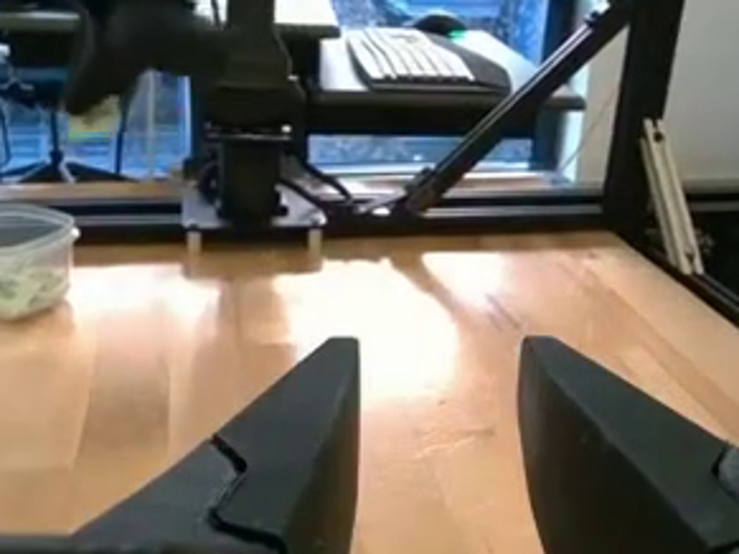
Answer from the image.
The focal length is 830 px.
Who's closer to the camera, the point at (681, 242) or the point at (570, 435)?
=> point at (570, 435)
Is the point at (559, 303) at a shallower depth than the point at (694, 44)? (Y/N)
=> Y
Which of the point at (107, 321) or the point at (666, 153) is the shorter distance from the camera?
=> point at (107, 321)
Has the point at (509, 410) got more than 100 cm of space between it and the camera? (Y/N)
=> N
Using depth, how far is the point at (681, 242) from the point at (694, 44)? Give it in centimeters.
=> 228.6
